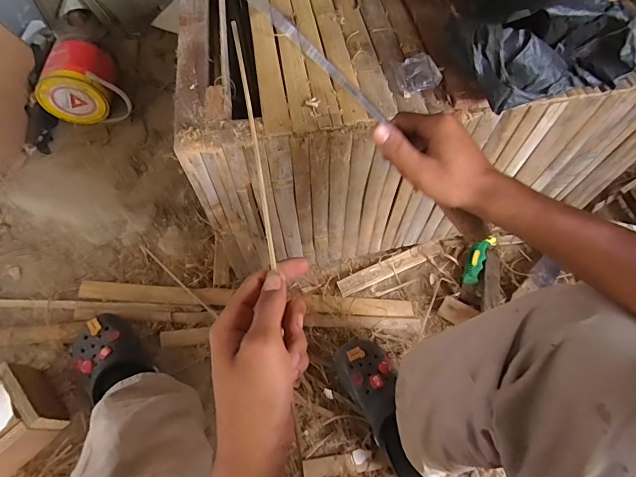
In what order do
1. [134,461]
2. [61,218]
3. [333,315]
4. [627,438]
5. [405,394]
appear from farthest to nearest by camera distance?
[61,218] > [333,315] > [405,394] > [134,461] > [627,438]

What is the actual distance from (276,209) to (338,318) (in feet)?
0.970

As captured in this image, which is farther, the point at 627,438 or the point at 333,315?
the point at 333,315

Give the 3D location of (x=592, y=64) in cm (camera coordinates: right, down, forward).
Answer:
(35.0, -22.3, 47.0)

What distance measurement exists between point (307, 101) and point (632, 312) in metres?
0.395

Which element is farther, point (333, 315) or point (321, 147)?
point (333, 315)

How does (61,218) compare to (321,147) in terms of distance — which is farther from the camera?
(61,218)

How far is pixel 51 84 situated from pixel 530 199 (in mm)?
1027

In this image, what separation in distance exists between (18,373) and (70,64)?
667 millimetres

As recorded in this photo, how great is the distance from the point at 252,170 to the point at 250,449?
13.57 inches

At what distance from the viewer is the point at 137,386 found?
625 mm

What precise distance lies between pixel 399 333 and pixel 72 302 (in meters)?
0.663

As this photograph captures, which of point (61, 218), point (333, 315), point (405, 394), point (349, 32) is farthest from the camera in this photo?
point (61, 218)

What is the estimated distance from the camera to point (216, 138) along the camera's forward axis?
1.551 feet

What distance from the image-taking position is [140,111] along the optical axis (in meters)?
1.004

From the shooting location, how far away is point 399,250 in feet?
2.802

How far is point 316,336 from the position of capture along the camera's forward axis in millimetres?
800

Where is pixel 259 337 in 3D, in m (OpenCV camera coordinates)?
(-0.037, 0.062, 0.261)

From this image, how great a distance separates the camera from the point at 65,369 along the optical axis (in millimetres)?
773

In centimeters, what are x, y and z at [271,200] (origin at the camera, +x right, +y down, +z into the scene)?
(-6.9, -6.0, 58.5)

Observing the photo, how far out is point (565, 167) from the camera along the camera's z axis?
2.167ft

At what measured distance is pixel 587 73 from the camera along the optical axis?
18.24 inches

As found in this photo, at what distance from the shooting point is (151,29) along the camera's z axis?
118.0 centimetres
